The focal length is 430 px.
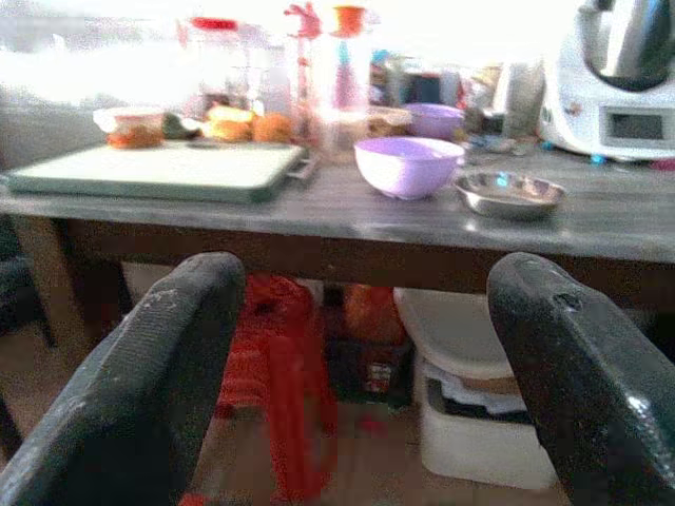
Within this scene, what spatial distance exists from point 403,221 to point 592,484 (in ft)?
1.41

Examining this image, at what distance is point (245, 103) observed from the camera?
977 mm

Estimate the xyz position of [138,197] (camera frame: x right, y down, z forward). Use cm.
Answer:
(-26.4, -6.9, 55.5)

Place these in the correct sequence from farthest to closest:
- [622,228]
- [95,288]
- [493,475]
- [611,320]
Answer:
[493,475] > [95,288] > [622,228] > [611,320]

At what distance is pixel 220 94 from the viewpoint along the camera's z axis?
102.3 cm

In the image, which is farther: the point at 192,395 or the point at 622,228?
the point at 622,228

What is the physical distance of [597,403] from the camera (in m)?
0.06

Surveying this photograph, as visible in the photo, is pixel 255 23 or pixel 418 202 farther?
pixel 255 23

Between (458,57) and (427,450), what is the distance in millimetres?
921

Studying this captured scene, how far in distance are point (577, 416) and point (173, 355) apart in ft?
0.21

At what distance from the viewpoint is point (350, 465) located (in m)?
1.01

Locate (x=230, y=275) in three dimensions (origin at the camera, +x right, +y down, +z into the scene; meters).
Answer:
(-0.024, 0.005, 0.092)

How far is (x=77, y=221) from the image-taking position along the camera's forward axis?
0.57m

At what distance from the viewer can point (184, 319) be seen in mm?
67

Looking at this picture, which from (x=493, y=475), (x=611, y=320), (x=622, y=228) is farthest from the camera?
(x=493, y=475)

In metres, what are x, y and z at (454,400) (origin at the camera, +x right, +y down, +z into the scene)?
(0.237, 0.312, 0.886)

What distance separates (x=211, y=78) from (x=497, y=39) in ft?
2.26

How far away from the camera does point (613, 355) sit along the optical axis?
62 mm

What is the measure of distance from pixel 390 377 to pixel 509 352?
1109 mm

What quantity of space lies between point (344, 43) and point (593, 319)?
0.69 meters

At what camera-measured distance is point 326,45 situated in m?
0.68

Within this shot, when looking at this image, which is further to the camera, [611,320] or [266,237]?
[266,237]

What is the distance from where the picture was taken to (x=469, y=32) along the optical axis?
38.90 inches
